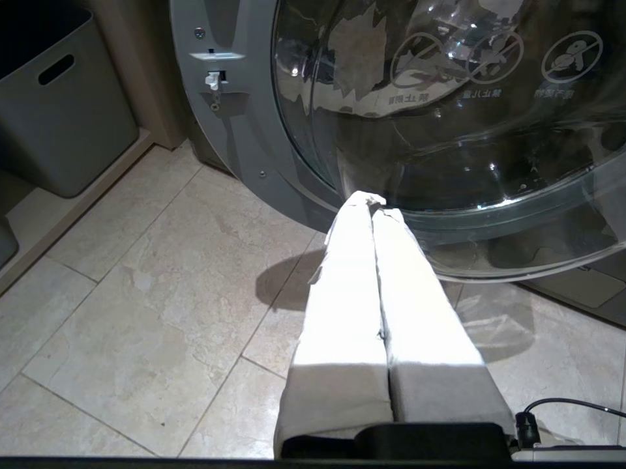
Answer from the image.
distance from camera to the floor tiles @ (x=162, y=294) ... 0.880 meters
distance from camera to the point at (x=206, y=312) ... 0.857 meters
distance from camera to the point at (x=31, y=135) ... 0.826 meters
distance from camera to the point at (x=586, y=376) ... 0.778 meters
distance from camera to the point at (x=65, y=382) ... 0.793 meters
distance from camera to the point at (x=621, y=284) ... 0.735 meters
